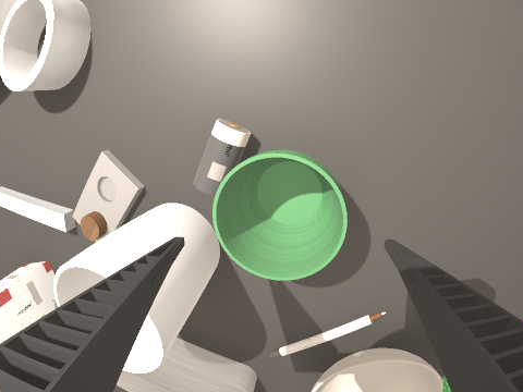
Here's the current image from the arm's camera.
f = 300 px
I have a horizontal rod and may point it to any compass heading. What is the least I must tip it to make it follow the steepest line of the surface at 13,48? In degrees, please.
90
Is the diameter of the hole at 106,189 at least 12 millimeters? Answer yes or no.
yes
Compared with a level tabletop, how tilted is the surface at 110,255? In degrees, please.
90
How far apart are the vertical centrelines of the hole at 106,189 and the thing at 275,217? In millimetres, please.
162
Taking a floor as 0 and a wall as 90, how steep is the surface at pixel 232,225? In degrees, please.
84
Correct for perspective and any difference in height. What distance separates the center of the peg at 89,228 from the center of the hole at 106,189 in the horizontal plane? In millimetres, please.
40
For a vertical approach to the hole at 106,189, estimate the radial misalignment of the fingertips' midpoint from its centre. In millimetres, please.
169
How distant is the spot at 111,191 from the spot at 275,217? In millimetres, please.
151
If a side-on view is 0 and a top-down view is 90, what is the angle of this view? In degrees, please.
70
